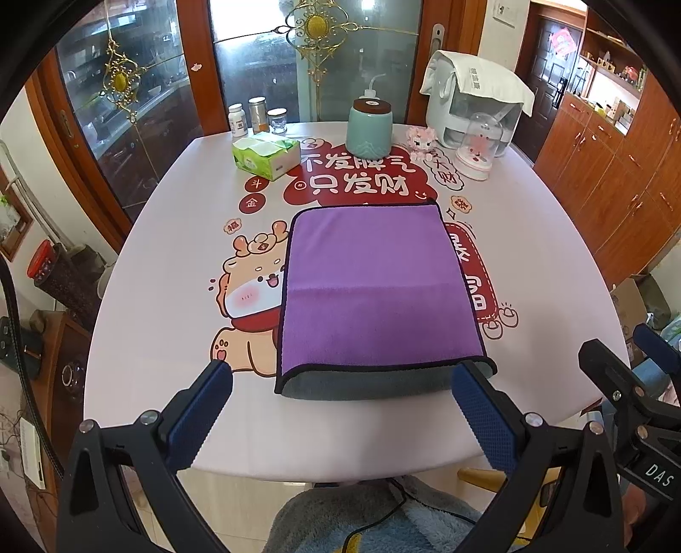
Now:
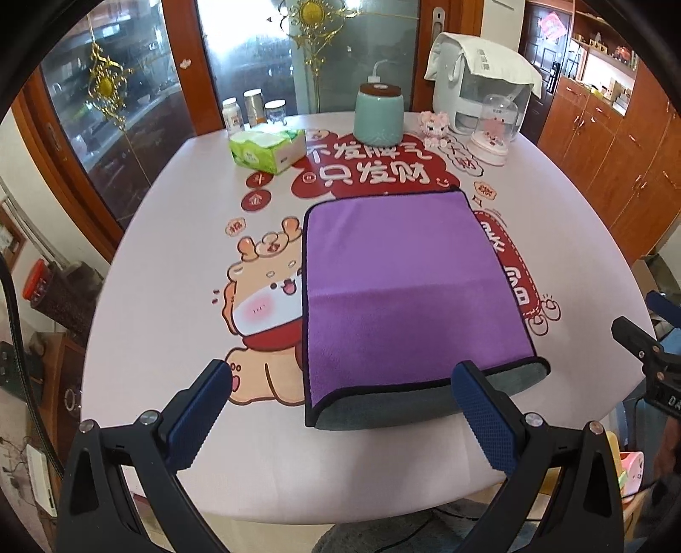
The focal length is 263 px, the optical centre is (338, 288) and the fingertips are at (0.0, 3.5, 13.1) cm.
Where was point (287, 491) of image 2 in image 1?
[257, 450]
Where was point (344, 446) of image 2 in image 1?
[306, 413]
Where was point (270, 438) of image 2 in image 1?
[246, 402]
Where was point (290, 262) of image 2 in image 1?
[276, 260]
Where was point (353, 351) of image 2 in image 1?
[319, 335]
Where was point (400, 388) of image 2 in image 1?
[355, 369]
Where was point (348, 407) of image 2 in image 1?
[309, 380]
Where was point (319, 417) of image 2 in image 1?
[285, 386]
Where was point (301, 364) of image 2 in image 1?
[276, 343]
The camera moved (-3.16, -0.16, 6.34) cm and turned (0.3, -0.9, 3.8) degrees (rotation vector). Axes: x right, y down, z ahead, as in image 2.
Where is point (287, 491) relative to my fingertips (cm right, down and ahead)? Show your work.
In image 1: (257, 450)
Lens distortion: too large to triangulate
Estimated depth ~ 20.5 cm
Right of the camera ~ -5.2 cm
Down from the camera ~ 20.8 cm
Offset = (right, down, depth) - fingertips = (-5.2, 20.8, 20.5) - (0.0, 3.5, 13.1) = (-5.2, 17.3, 7.4) cm
Would closing now pinch that exact spot? no
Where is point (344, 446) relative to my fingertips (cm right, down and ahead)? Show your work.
In image 1: (306, 413)
Lens distortion: too large to triangulate
Estimated depth ~ 23.2 cm
Right of the camera ~ 0.6 cm
Down from the camera ~ 16.1 cm
Offset = (right, down, depth) - fingertips = (0.6, 16.1, 23.2) - (0.0, 3.5, 13.1) = (0.6, 12.6, 10.1) cm
Would closing now pinch that exact spot? no
